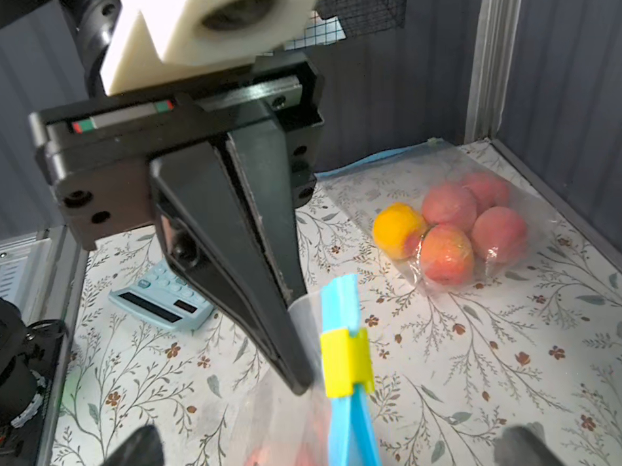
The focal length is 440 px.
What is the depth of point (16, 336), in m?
0.46
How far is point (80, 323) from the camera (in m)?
0.59
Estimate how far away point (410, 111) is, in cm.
81.1
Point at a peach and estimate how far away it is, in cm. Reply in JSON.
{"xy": [448, 202], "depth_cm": 58.9}
